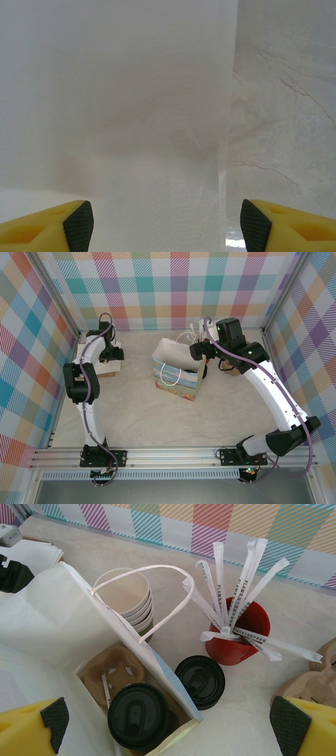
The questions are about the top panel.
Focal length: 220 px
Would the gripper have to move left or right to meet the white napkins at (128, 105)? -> Left.
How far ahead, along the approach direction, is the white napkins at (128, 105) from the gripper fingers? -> ~7.9 cm.
